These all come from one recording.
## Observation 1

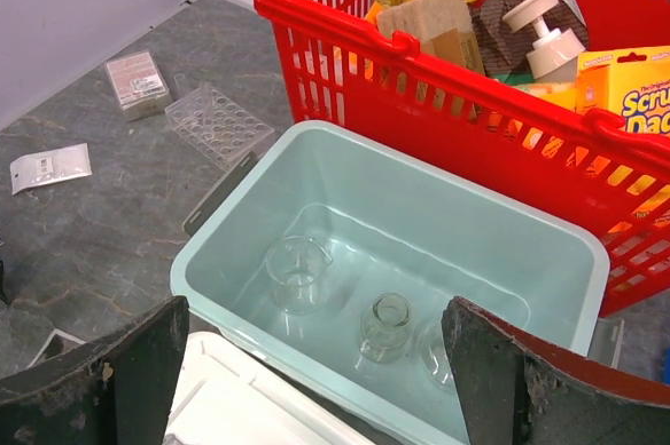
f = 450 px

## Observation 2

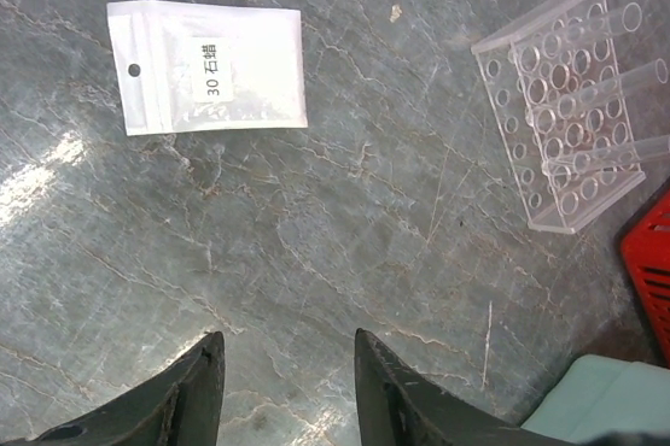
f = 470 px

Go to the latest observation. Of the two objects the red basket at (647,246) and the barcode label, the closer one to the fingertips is the barcode label.
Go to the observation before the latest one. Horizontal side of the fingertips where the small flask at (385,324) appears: right
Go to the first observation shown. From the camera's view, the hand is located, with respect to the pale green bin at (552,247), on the left.
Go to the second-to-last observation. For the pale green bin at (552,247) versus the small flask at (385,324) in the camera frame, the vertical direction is up.
